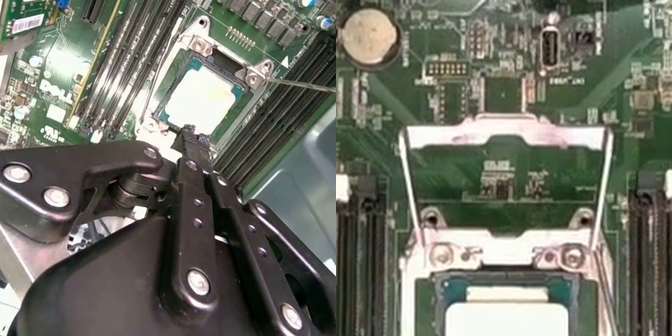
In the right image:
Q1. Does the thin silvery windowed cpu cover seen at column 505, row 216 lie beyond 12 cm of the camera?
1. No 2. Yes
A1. 2

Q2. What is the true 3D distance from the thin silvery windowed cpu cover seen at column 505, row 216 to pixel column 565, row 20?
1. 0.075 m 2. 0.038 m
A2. 1

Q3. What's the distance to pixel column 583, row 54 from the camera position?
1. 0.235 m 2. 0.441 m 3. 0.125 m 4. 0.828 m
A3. 1

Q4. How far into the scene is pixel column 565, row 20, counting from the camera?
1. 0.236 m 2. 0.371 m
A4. 1

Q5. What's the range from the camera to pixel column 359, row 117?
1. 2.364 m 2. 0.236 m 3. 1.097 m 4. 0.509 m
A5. 2

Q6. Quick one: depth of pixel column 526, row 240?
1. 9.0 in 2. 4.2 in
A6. 1

